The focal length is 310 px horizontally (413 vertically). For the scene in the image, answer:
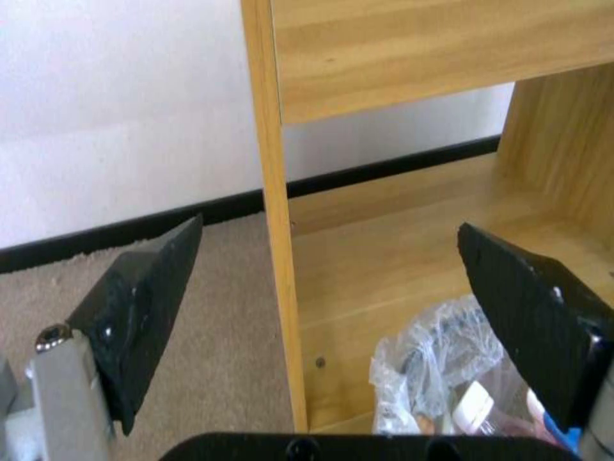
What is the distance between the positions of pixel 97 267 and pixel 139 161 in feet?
0.704

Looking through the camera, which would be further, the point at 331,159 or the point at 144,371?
the point at 331,159

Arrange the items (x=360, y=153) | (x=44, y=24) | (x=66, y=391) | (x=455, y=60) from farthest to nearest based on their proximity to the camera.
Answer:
1. (x=360, y=153)
2. (x=44, y=24)
3. (x=455, y=60)
4. (x=66, y=391)

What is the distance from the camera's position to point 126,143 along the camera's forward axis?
652mm

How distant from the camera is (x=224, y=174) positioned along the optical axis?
0.733 metres

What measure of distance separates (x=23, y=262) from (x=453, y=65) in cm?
93.2

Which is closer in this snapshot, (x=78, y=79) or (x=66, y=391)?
(x=66, y=391)

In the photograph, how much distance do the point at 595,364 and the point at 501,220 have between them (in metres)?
0.626

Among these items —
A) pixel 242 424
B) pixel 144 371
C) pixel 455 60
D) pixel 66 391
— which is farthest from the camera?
pixel 242 424

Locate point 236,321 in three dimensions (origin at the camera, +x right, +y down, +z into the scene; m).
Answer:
(-0.130, 0.128, 0.591)

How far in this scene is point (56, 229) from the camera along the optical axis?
2.310 feet

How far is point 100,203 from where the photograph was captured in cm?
69.8

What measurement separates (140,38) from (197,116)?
0.145 metres

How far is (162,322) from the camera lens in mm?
92

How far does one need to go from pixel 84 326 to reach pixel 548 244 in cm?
69.6

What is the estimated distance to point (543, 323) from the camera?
0.080 meters

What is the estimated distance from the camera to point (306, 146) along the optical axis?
74.7cm

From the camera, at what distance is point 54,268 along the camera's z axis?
0.722 meters

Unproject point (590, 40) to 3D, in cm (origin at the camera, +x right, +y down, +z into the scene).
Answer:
(20.9, -10.5, 22.6)

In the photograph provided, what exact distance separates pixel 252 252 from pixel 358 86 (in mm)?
525

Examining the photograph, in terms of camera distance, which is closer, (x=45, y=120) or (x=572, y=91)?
(x=572, y=91)

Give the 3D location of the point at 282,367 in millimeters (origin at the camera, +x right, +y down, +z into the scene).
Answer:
(-39, 173, 528)

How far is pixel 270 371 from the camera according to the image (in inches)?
20.66
